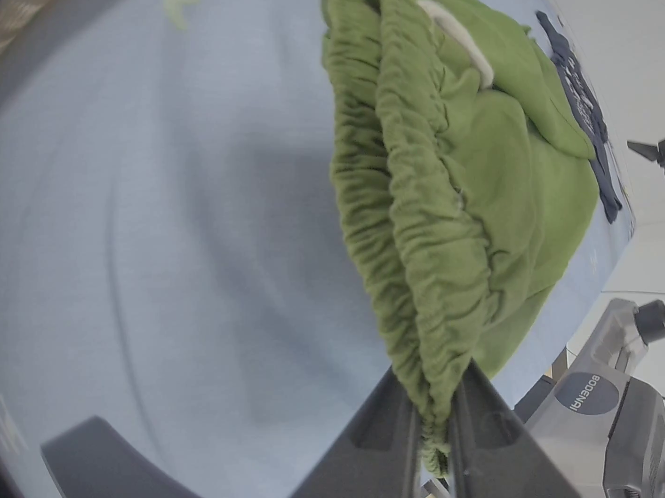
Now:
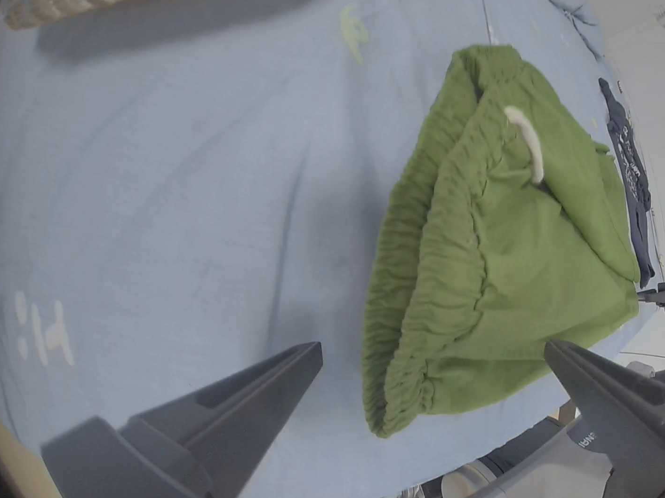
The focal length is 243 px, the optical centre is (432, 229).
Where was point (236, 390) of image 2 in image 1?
on the gripper
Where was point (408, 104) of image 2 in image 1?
[252, 56]
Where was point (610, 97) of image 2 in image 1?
[550, 30]
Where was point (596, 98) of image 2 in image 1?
[535, 30]
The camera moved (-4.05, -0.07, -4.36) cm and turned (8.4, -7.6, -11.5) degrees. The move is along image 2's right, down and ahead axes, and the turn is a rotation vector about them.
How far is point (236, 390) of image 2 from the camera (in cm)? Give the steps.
Same point in image 1: it moves with the camera, so can't triangulate
Depth by eye ≈ 4.8 cm
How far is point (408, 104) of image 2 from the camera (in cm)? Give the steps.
Same point in image 1: (252, 56)
Lens distortion: too large to triangulate
Depth by eye ≈ 14.8 cm
